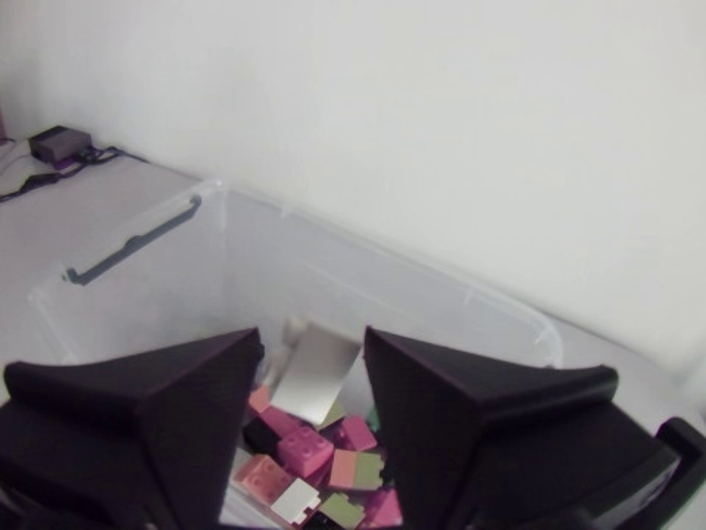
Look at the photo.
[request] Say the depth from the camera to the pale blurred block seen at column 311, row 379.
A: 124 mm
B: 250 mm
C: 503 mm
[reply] A
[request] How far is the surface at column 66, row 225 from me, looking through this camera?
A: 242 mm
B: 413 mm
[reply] B
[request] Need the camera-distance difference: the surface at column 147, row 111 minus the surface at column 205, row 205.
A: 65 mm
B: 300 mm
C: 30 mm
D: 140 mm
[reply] B
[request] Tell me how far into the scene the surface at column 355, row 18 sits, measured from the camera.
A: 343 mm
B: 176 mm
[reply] A
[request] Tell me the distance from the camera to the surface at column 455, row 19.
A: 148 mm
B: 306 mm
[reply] B
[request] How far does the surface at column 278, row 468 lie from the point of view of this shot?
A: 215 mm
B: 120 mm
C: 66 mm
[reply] A
